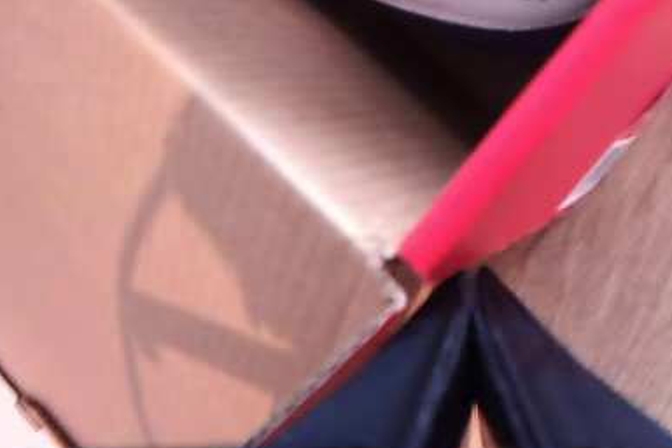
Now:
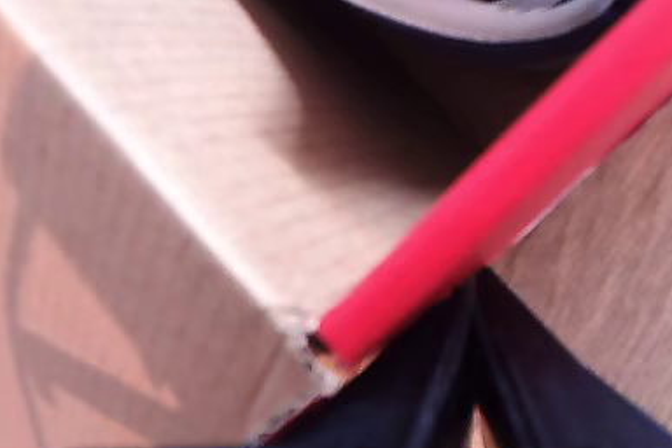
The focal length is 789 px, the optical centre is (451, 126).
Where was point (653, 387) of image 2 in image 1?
[653, 375]
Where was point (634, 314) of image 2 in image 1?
[634, 307]
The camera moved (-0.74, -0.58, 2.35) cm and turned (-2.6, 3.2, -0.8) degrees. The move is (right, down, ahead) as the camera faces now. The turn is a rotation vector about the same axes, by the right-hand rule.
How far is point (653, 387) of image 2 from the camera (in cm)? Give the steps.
Same point in image 1: (653, 375)
Lens distortion: small
With the camera's turn undone = (653, 375) rotated by (2.6, -3.2, 0.8) degrees = (601, 336)
Disparity in x = 601 − 653 = -52 px
Pixels from centre = 601 − 451 = 150 px
Depth = (focal length × move right − pixels from centre × move ahead) ÷ disparity = (789 × (-0.74) − 150 × 2.35) ÷ (-52) = (-583.86 − 352.5) ÷ (-52) = -936.36 ÷ (-52) = 18.0 cm
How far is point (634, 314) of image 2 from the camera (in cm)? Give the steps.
Same point in image 1: (634, 307)
Lens distortion: small
With the camera's turn undone = (634, 307) rotated by (2.6, -3.2, 0.8) degrees = (584, 270)
Disparity in x = 584 − 634 = -50 px
Pixels from centre = 584 − 451 = 133 px
Depth = (focal length × move right − pixels from centre × move ahead) ÷ disparity = (789 × (-0.74) − 133 × 2.35) ÷ (-50) = (-583.86 − 312.55) ÷ (-50) = -896.41 ÷ (-50) = 17.9 cm
